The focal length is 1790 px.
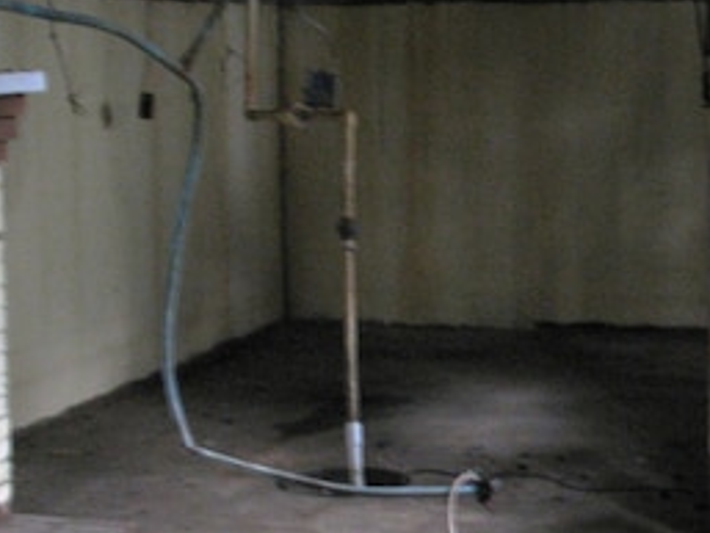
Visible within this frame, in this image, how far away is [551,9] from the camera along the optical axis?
10.4 metres

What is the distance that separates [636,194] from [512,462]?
3.28 metres

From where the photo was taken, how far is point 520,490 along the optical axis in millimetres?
7028

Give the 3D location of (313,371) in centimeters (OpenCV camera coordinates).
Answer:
(-22, 56, 951)

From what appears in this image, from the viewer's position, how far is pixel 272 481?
23.7ft

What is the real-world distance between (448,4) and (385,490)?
4386 millimetres

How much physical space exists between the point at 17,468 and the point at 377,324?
12.2 ft

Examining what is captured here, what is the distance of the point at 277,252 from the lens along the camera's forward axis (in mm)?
10932

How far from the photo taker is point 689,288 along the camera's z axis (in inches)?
404

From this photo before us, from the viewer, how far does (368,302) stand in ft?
35.8

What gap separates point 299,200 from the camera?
433 inches

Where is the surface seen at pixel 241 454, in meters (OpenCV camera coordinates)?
(-0.48, 0.81, 7.69)

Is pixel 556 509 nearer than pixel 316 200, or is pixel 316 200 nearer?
pixel 556 509

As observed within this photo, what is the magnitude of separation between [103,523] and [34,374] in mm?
2055

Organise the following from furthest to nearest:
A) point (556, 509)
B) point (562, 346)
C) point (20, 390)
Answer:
point (562, 346) → point (20, 390) → point (556, 509)

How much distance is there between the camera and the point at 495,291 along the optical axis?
421 inches

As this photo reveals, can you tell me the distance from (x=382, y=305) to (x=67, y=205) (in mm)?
2830

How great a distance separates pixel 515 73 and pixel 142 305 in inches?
107

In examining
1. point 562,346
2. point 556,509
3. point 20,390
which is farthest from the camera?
point 562,346

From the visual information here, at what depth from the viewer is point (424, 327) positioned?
10.7 meters

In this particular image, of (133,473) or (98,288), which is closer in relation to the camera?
(133,473)

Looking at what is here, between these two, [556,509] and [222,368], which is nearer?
[556,509]

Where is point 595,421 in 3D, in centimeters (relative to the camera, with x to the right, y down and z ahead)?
(111, 71, 817)
